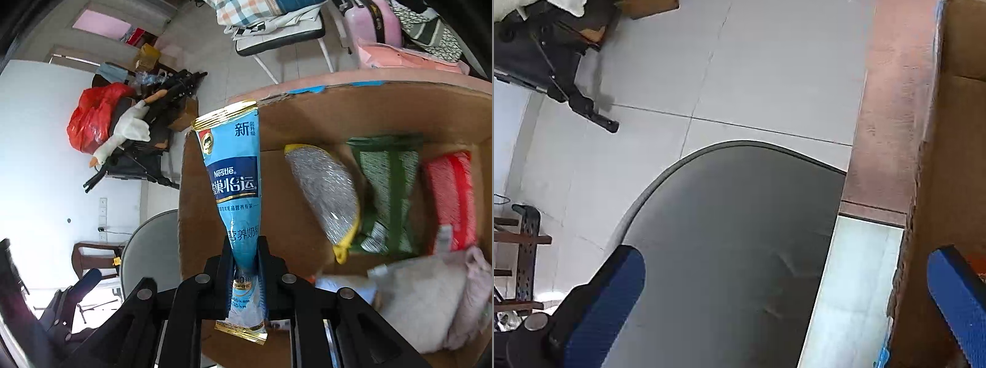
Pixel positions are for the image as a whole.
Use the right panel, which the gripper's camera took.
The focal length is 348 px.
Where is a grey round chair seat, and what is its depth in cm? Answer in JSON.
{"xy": [718, 272], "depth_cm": 22.9}
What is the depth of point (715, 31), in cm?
125.7
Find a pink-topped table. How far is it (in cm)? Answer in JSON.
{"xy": [895, 79], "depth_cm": 27.6}
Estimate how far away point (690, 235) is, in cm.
20.9
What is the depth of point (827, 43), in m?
1.098
